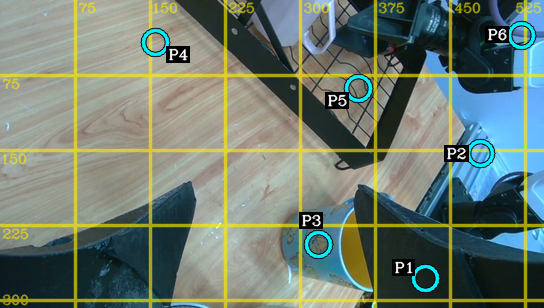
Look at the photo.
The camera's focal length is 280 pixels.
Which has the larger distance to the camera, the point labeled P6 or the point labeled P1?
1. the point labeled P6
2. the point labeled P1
1
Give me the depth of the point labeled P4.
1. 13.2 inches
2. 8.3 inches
1
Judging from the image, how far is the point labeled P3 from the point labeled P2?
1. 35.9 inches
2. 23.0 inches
2
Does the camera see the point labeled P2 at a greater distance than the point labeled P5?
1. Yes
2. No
1
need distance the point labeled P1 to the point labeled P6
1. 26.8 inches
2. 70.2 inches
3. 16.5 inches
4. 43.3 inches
3
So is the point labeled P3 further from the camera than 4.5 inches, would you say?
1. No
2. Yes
2
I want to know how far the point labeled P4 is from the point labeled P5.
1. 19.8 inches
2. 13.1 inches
2
